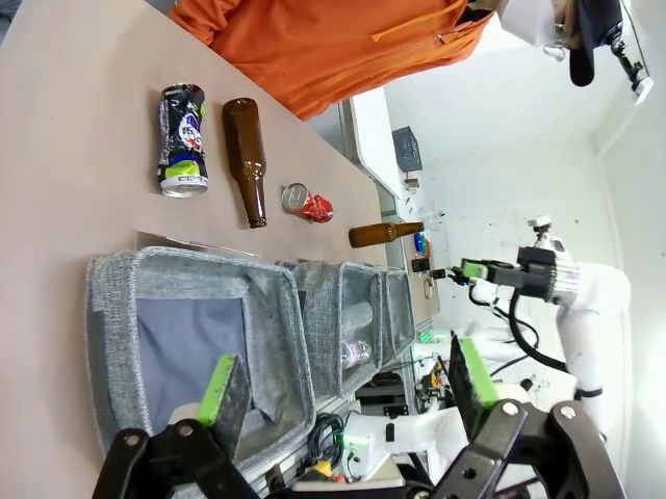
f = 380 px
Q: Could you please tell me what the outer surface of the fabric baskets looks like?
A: Mottled grey woven texture
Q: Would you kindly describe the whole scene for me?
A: A table holds some brown bottles and crushed drink cans next to a row of grey fabric baskets. A person in an orange top is beside the table, and a white robot arm can be seen in the background of a bright room. The black jaws of a gripper with green pads reach in from the edge of the view.
Q: Tell me how much more distant the spot at pixel (536, 188) is than the spot at pixel (574, 368). In millimeters, please. No need to be exact. Answer in a sentence.
A: Measured from the camera, the spot at pixel (536, 188) sits behind the spot at pixel (574, 368) by 2763 millimeters.
Q: How far is the Bottle basket at (109, 312) from me, looking through this camera, in millimeters? No need to be exact. Answer in a sentence.
A: The camera depth at the Bottle basket at (109, 312) is 260 millimeters.
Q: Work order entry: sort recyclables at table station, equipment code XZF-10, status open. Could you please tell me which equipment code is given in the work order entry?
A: XZF-10
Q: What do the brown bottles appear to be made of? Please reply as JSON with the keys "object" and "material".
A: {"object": "brown bottles", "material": "glass"}
